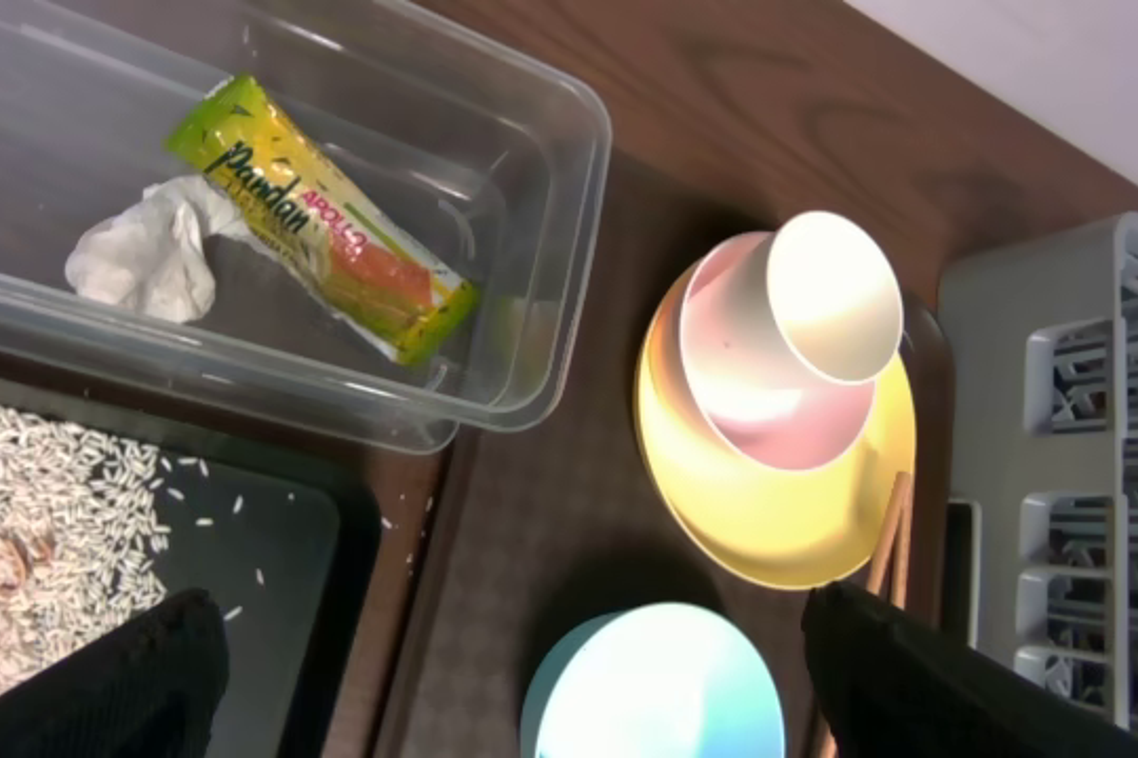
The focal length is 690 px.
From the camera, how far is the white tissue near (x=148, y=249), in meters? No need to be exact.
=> 0.25
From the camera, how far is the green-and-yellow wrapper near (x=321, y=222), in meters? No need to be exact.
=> 0.28
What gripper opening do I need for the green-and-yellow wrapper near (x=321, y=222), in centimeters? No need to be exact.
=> 4
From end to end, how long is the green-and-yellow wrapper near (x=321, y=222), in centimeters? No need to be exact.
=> 13
